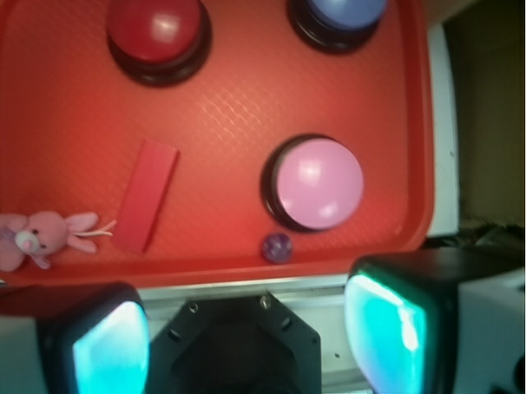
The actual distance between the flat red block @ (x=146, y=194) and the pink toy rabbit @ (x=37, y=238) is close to 88 millimetres.
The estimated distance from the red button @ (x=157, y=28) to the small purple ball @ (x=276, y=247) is 189 millimetres.
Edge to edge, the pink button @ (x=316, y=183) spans 72 millimetres.
